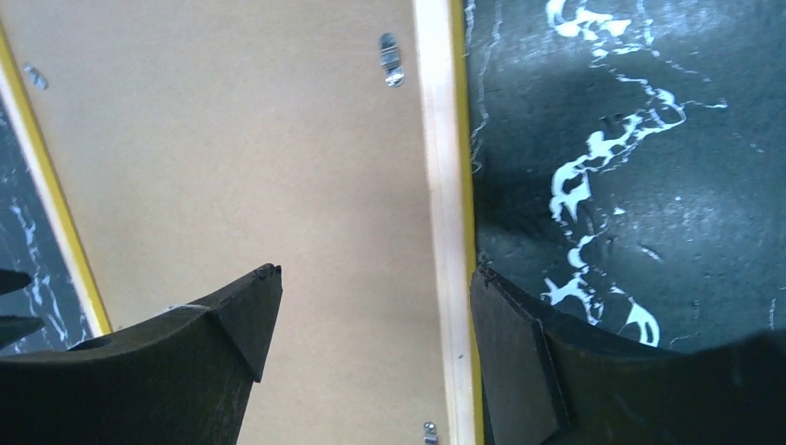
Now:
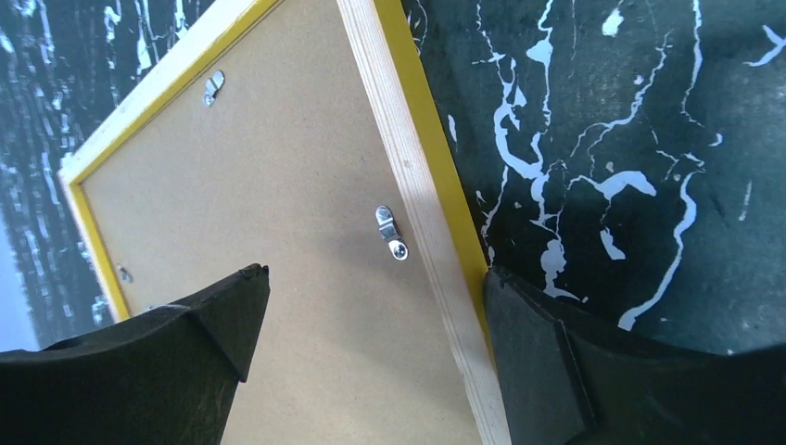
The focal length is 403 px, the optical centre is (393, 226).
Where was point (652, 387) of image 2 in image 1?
on the gripper
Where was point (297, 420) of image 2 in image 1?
[140, 250]
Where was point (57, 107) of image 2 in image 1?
out of view
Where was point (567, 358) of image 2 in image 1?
on the gripper
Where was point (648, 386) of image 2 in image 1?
on the gripper
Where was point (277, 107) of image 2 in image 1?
out of view
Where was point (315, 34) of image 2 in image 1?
out of view
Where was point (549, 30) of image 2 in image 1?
out of view
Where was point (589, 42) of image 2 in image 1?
out of view
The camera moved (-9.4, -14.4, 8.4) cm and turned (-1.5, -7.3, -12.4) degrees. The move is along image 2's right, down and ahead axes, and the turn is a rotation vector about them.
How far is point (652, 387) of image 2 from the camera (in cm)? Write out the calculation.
Same point in image 1: it moves with the camera, so can't triangulate
Depth: about 5.4 cm
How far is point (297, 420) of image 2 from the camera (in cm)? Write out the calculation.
Same point in image 1: (140, 250)
Lens distortion: small
With the camera's turn undone = (140, 250) rotated by (1.5, 7.3, 12.4) degrees = (208, 192)
Parallax in y = 192 - 420 = -228 px
Pixels from centre = 192 - 226 = -34 px
Depth = (focal length * move down - pixels from centre * move ahead) / parallax = (403 * (-14.4) - (-34) * 8.4) / (-228) = (-5803.2 - (-285.6)) / (-228) = -5517.6 / (-228) = 24.2 cm
